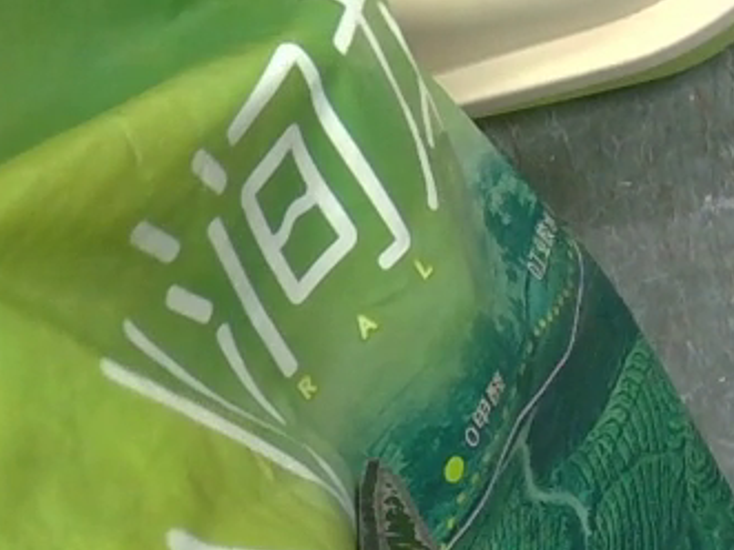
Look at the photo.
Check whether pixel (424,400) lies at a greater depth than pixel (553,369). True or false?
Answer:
False.
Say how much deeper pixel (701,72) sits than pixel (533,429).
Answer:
144 mm.
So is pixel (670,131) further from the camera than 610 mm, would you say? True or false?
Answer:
False.
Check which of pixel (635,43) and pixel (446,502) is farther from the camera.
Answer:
Pixel (635,43).
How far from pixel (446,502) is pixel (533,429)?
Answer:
30 mm.
